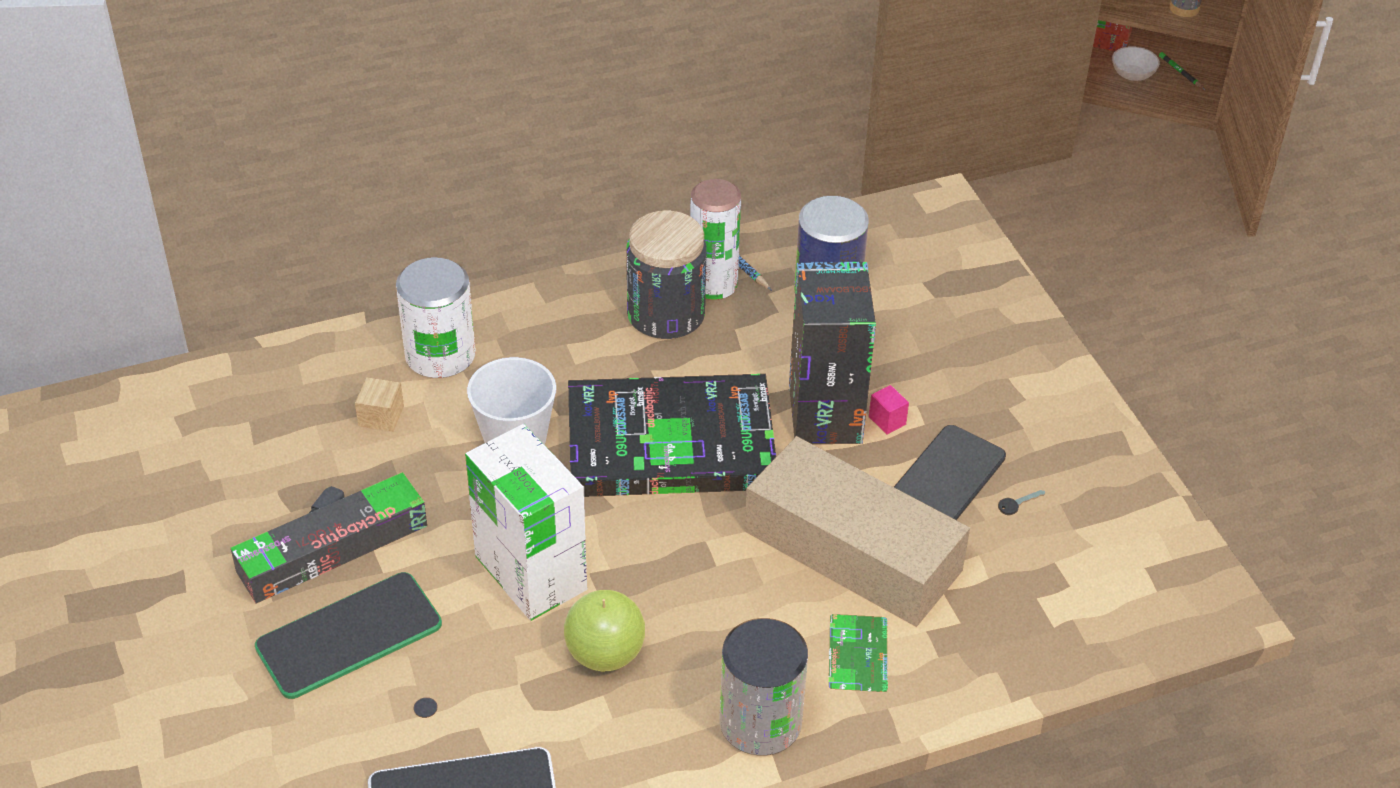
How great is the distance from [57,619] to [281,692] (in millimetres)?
237

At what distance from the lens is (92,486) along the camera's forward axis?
196.6cm

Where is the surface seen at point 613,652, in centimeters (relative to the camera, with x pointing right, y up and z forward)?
(-7.7, -23.1, 177.7)

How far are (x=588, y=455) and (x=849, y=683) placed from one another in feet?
1.176

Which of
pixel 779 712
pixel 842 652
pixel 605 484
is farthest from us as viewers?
pixel 605 484

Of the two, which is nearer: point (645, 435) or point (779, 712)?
point (779, 712)

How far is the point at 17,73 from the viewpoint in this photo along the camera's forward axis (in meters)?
2.307

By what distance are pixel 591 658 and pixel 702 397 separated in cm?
35.8

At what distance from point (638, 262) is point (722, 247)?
103mm

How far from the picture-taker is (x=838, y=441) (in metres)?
2.018

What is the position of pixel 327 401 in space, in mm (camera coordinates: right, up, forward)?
(-385, -8, 2052)

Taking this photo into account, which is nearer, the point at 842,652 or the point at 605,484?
the point at 842,652

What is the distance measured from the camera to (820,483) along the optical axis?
1.897 meters

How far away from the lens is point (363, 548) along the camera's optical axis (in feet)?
6.243

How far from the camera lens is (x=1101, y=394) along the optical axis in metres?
2.078

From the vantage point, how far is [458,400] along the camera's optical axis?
205.7 cm

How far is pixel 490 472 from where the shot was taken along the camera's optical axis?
1788 millimetres
